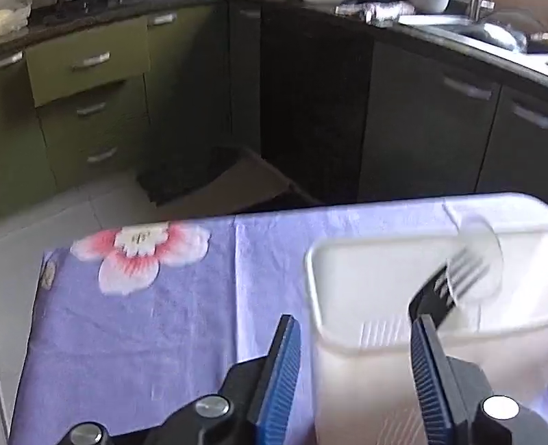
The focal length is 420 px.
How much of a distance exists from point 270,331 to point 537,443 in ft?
0.981

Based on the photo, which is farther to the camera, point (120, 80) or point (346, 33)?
point (120, 80)

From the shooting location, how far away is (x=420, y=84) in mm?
964

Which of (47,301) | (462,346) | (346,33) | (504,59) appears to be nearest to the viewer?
(462,346)

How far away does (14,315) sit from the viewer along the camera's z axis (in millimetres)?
1294

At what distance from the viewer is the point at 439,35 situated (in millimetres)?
924

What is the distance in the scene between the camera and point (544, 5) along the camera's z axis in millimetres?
986

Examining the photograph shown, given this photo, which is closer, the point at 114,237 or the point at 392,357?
the point at 392,357

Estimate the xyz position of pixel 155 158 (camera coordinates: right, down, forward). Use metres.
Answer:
(-0.564, -0.295, 1.911)

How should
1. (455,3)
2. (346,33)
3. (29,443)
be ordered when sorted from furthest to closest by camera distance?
(455,3)
(346,33)
(29,443)

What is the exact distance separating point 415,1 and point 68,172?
1.523 meters

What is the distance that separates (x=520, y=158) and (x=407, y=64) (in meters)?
0.378

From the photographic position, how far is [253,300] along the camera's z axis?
0.376 meters

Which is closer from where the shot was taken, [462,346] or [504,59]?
[462,346]

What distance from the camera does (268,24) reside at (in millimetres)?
1452

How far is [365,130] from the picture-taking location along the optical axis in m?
1.221

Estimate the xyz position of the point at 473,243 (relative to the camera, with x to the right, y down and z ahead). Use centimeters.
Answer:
(9.8, 1.0, 19.1)

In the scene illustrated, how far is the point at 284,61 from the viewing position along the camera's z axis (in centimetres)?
145.2

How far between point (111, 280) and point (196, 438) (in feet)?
1.210

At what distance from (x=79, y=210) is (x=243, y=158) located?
824 mm

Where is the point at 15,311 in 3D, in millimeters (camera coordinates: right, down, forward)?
(-965, 313, 1312)

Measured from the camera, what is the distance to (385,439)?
20.9 centimetres

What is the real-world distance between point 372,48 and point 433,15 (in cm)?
32.8
